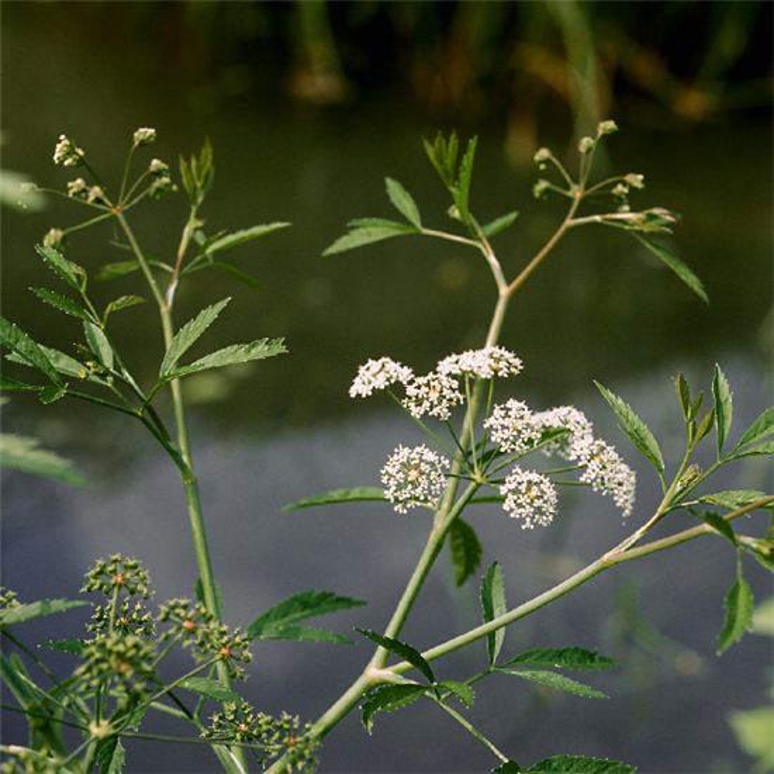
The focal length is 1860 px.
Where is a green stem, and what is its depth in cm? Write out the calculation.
Pixel: (472, 731)
Endpoints: (434, 698), (507, 762)
Apparent span = √((507 - 434)² + (762 - 698)²) = 97 px
Physical span ≈ 2.3 cm
Distance = focal length × physical span / apparent span = 1860 × 2.3 / 97 = 44.1 cm
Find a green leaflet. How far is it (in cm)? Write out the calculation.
Pixel: (231, 356)
Endpoints: (162, 375), (283, 342)
Apparent span = √((283 - 162)² + (375 - 342)²) = 125 px
Physical span ≈ 3.0 cm
Distance = focal length × physical span / apparent span = 1860 × 3.0 / 125 = 44.6 cm
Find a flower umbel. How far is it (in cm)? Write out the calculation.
Pixel: (610, 476)
Endpoints: (591, 445), (631, 512)
Apparent span = √((631 - 591)² + (512 - 445)²) = 78 px
Physical span ≈ 2.0 cm
Distance = focal length × physical span / apparent span = 1860 × 2.0 / 78 = 47.7 cm
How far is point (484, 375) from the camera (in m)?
0.467
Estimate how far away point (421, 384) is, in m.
0.483
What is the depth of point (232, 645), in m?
0.432
